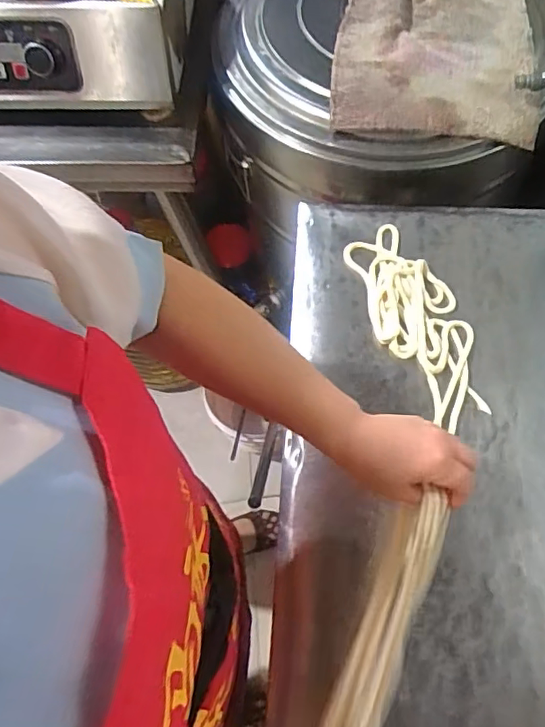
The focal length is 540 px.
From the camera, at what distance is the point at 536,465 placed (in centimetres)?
49.8

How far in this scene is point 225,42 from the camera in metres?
0.740

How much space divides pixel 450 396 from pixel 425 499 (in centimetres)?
15.1

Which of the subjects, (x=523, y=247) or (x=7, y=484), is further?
(x=523, y=247)

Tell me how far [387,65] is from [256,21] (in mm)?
200

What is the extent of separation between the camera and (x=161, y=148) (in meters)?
0.719

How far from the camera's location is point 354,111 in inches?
24.64

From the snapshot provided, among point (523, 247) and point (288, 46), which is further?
point (288, 46)

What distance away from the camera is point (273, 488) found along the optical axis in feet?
4.251

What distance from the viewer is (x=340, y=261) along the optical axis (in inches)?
23.89

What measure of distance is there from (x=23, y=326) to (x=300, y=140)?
0.502m

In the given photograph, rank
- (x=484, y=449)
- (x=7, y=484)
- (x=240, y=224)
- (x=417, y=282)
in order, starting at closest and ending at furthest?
(x=7, y=484) < (x=484, y=449) < (x=417, y=282) < (x=240, y=224)

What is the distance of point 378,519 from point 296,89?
0.521m

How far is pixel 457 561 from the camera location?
0.477 m

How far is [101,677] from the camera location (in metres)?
0.225

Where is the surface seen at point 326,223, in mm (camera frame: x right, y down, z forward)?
(70, -171, 636)

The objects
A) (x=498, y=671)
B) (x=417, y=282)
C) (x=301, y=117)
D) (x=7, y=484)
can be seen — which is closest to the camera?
(x=7, y=484)

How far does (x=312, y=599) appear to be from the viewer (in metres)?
0.487

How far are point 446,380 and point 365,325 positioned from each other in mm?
103

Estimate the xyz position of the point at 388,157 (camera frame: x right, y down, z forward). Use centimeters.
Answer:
(14.4, -25.1, 62.3)

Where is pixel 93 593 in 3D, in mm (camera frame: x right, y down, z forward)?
(-68, 91, 233)

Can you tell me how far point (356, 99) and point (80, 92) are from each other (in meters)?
0.340

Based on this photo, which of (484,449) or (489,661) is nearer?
(489,661)
